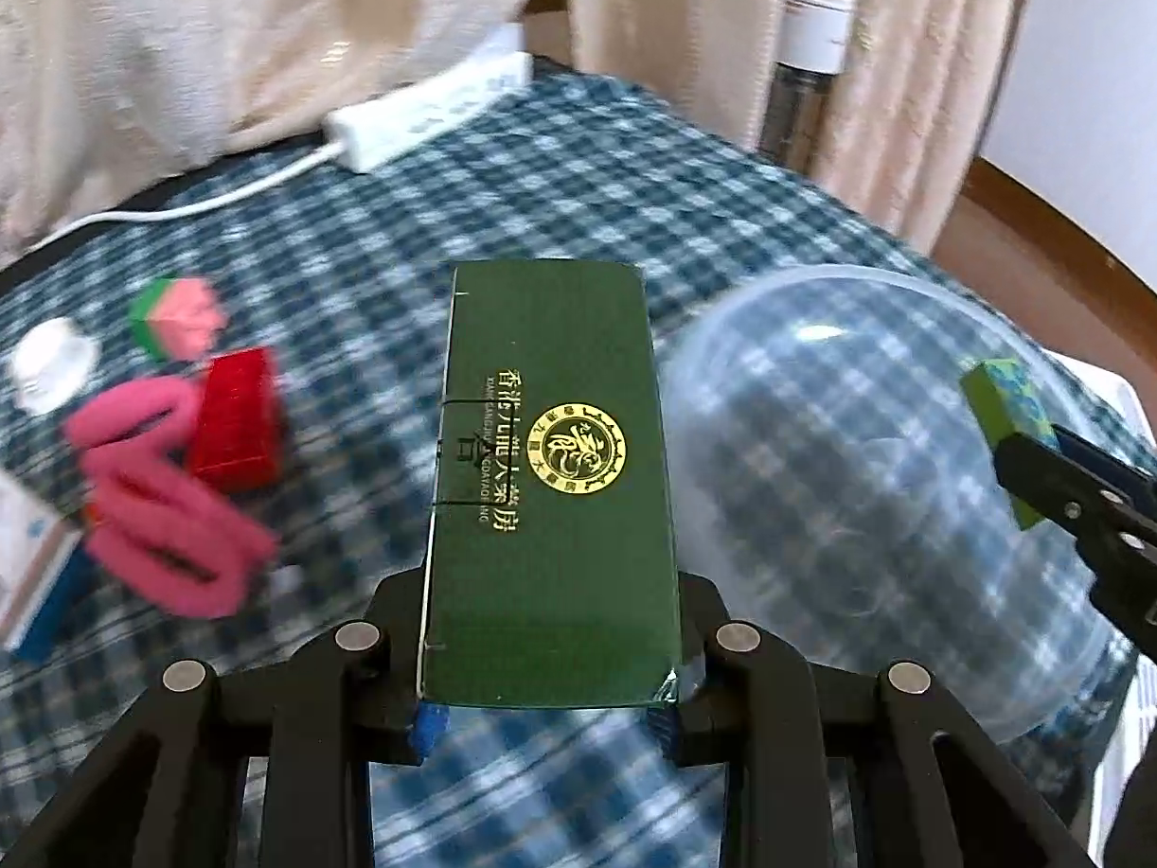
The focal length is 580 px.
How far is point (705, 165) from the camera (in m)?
0.39
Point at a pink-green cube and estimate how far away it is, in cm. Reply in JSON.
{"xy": [177, 315], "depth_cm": 25.1}
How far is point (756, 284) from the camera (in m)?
0.25
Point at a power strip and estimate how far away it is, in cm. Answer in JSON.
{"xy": [428, 110], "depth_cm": 40.5}
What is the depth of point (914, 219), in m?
1.21
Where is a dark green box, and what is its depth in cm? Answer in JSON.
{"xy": [554, 471], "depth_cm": 8.1}
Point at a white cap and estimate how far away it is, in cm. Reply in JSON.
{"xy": [54, 356], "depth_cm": 24.7}
